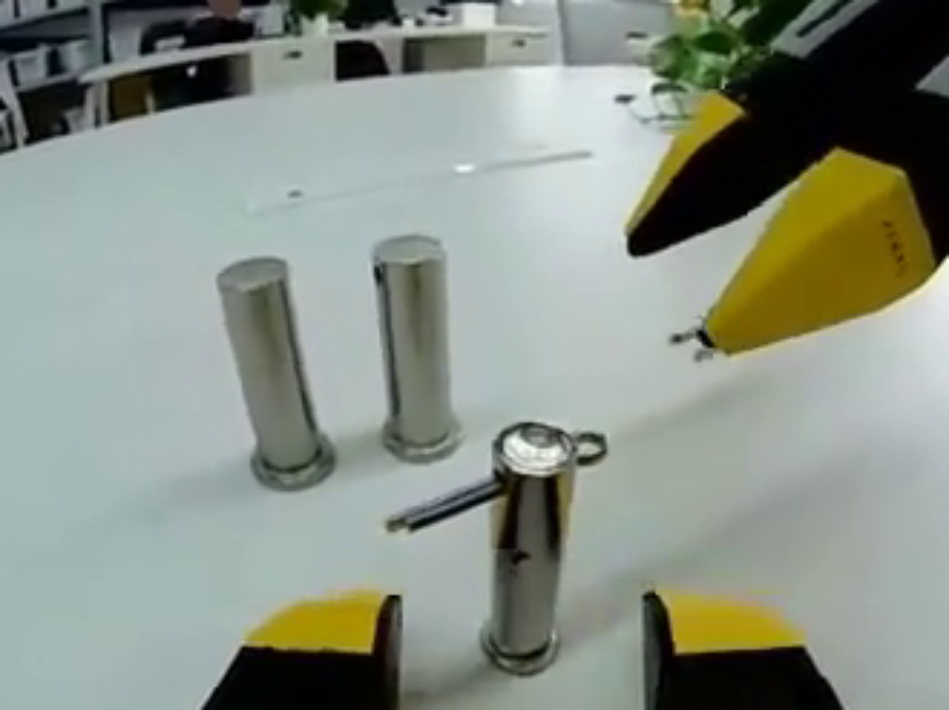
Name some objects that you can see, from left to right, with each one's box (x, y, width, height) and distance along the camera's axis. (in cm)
white storage bin: [12, 46, 37, 40]; 337.4 cm
silver metal cylinder: [219, 256, 117, 236]; 16.6 cm
silver metal cylinder: [371, 236, 89, 227]; 15.3 cm
silver metal cylinder: [480, 423, 98, 253]; 9.3 cm

